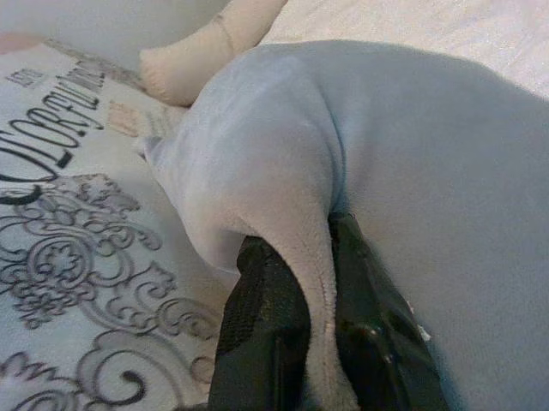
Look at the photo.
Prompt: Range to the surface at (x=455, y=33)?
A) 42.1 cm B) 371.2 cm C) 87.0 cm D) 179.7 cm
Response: A

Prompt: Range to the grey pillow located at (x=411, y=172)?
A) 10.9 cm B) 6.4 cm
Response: A

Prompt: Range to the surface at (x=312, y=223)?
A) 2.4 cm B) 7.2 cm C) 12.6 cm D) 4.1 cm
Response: B

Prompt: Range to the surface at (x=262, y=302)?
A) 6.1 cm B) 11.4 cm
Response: A

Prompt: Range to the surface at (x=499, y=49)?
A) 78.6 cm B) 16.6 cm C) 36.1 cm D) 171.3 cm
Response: C

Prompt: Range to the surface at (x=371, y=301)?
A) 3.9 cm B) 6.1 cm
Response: B

